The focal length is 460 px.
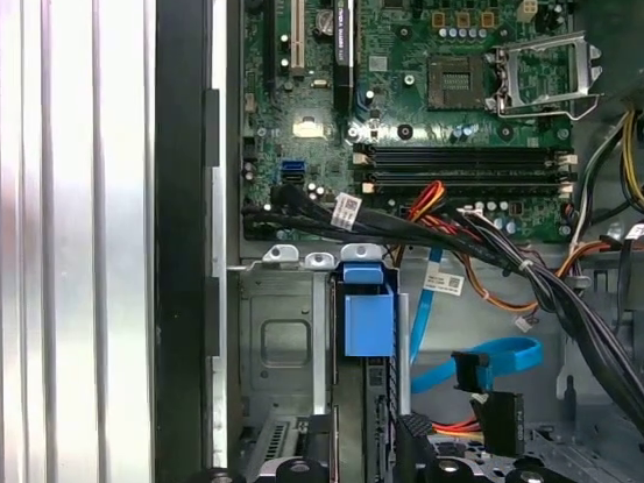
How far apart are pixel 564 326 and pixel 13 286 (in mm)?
389

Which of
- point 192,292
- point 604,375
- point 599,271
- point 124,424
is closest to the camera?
point 192,292

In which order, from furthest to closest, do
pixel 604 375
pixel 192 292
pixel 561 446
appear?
pixel 561 446
pixel 604 375
pixel 192 292

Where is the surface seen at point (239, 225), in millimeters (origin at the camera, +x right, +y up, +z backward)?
(-60, 12, -338)

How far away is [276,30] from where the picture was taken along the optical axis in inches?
13.42

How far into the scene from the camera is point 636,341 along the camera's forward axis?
31.3 centimetres

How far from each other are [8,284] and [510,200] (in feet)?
1.255

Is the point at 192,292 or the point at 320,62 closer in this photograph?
the point at 192,292

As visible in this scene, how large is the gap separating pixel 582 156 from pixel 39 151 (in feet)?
1.366

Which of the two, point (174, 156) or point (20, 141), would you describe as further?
point (20, 141)

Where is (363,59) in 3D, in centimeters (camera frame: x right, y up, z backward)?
(3.1, 13.4, -34.5)

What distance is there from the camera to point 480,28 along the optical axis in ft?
1.129

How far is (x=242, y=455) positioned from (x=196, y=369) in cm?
14.5

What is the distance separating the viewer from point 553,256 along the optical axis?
1.111ft

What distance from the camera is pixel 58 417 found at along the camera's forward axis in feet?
1.153

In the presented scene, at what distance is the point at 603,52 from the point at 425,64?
0.394ft

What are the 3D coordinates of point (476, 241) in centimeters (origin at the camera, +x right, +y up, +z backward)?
(9.6, 0.0, -28.4)

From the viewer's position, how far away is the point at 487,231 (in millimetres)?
286

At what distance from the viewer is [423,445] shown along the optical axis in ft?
0.420

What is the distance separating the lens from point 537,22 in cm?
34.1

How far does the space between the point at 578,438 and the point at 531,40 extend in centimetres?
29.7

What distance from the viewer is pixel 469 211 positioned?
313 mm

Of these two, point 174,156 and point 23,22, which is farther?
point 23,22
